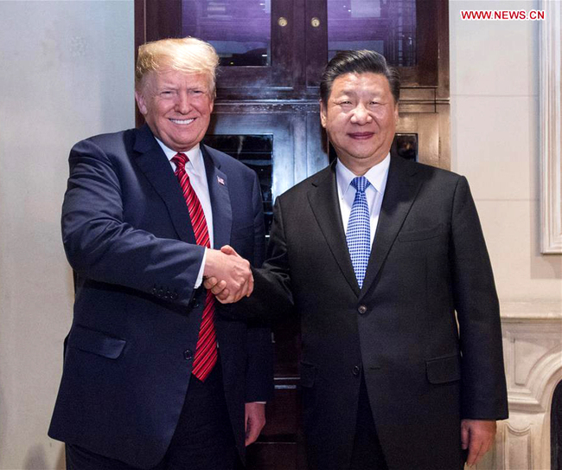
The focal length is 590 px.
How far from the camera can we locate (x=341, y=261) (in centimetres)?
163

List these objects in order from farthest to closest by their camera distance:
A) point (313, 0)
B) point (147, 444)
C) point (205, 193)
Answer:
point (313, 0) > point (205, 193) > point (147, 444)

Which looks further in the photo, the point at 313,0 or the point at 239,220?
the point at 313,0

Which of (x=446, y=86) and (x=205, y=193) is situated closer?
(x=205, y=193)

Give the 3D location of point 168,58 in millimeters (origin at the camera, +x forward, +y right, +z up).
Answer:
(1669, -316, 495)

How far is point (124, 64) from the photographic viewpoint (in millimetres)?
2312

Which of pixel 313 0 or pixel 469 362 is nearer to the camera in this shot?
pixel 469 362

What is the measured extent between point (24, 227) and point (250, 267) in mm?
1139

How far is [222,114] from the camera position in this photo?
2.17 m

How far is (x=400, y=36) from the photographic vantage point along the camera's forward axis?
7.11ft

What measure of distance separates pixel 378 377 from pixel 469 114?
3.97 ft

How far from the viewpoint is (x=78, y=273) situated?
1583 mm

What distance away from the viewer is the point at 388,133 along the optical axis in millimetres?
1758

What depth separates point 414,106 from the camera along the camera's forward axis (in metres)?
2.18

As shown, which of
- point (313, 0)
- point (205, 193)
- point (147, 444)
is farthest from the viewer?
point (313, 0)

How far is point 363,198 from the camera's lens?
1.71 m

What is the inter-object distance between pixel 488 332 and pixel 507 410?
8.5 inches

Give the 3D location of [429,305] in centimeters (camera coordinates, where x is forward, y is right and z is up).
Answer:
(159, 40, -19)

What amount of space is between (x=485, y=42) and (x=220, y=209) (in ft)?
4.29

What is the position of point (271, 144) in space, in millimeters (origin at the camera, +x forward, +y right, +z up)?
(2174, -36, 332)

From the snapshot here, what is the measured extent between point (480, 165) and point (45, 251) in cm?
172

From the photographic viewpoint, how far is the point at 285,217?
183 cm

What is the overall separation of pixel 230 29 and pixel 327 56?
0.37m
